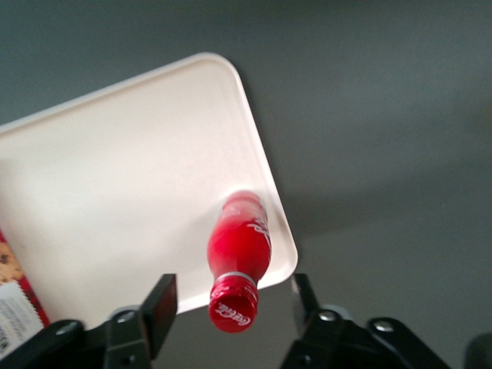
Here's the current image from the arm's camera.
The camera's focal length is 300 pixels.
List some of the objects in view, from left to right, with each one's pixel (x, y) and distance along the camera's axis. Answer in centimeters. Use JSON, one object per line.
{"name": "red cookie package", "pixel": [22, 315], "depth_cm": 31.6}
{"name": "white tray", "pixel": [105, 193], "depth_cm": 32.5}
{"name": "red bottle", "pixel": [239, 250], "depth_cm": 19.6}

